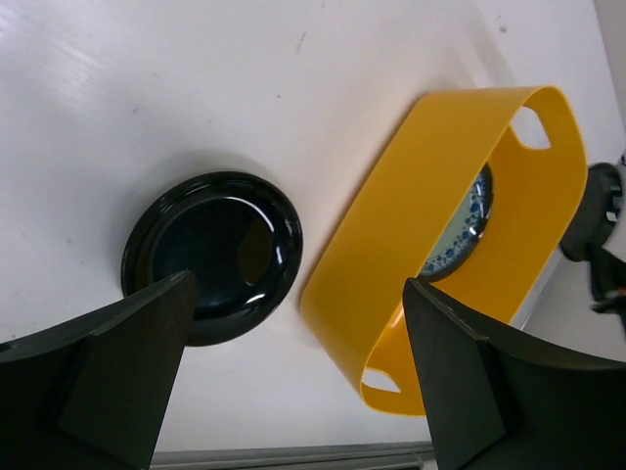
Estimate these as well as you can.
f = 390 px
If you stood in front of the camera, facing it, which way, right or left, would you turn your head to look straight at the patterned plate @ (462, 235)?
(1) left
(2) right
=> (1) left
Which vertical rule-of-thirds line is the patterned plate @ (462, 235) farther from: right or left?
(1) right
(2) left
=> (2) left
